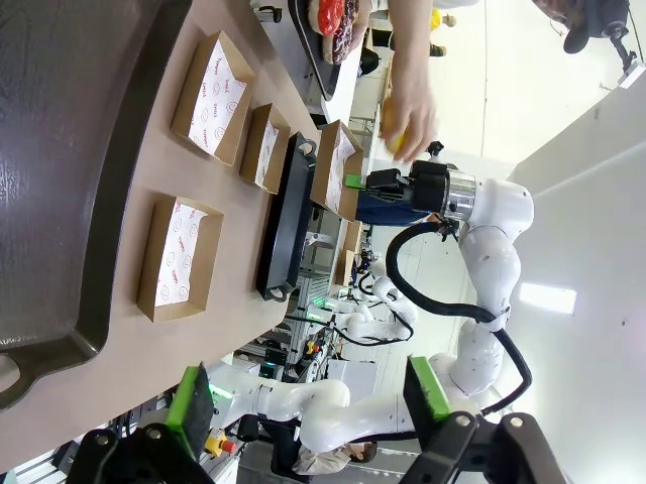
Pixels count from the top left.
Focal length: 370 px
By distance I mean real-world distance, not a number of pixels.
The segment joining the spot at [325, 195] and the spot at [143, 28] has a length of 33.5cm.
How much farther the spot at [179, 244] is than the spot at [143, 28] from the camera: 17.0cm.
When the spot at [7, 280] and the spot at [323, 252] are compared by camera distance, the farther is the spot at [323, 252].
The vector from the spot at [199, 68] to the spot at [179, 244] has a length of 22.2cm.
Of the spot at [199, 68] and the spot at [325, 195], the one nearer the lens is the spot at [199, 68].
